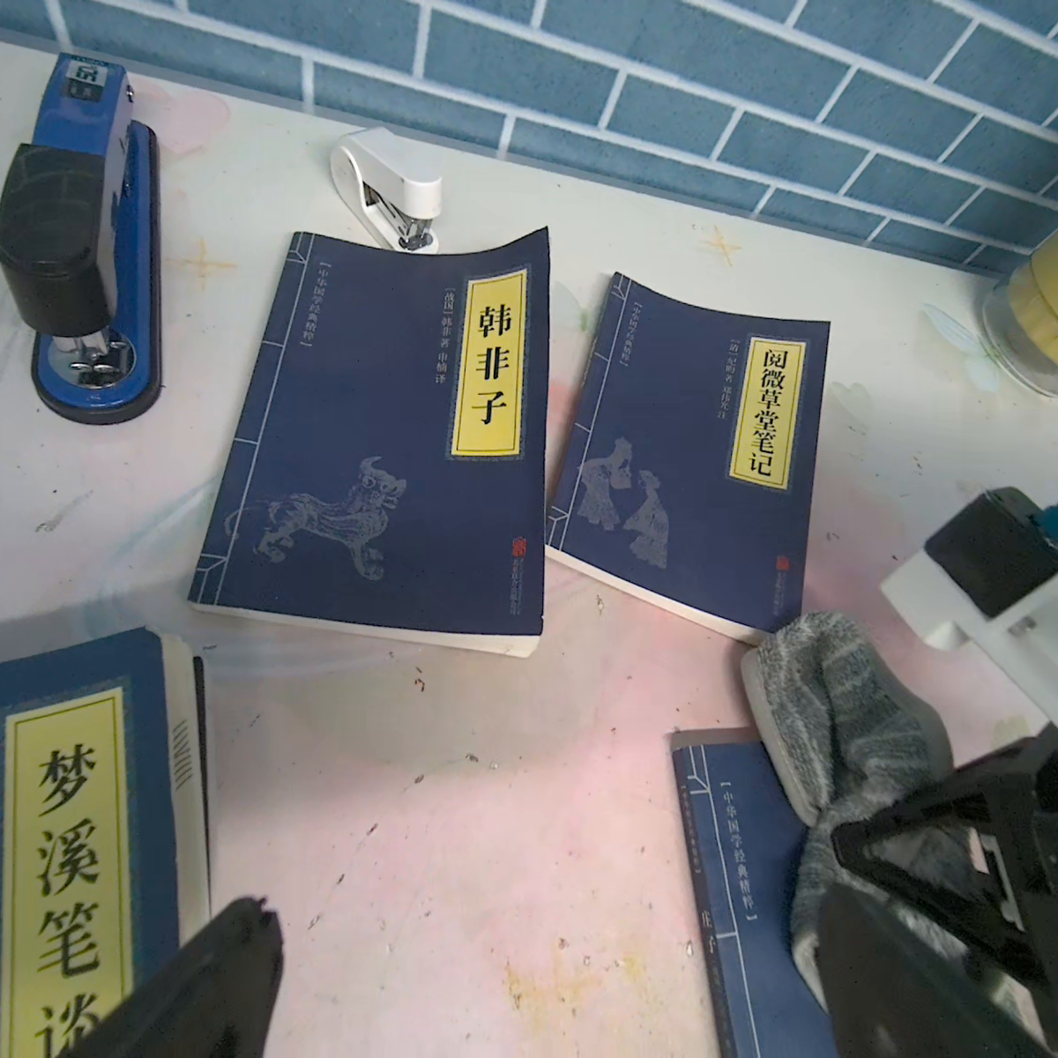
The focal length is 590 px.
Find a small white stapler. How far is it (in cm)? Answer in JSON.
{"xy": [386, 182], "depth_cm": 28.4}
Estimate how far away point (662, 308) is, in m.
0.35
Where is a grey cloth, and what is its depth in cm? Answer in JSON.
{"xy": [857, 740], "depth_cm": 25.1}
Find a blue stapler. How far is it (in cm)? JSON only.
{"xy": [75, 240], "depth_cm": 19.1}
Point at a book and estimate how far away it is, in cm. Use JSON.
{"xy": [375, 531], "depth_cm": 23.8}
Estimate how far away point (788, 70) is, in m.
0.39
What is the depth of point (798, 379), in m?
0.33
